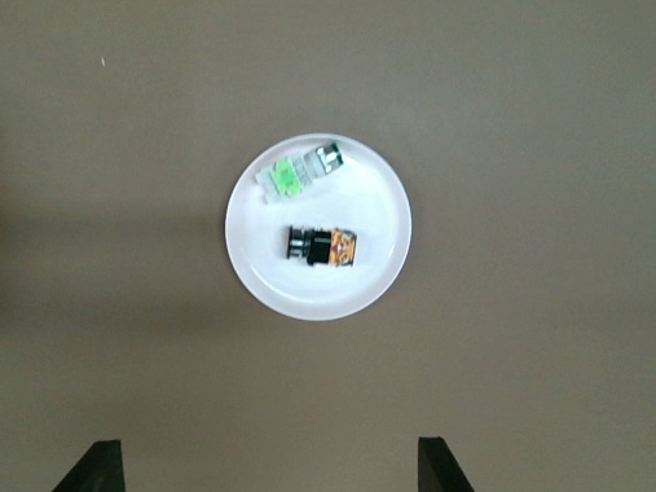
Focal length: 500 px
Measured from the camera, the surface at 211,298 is 20.3 inches away.
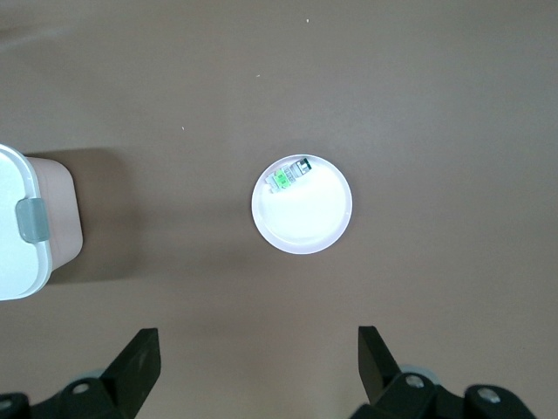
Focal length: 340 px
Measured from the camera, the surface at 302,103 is 24.1 inches away.
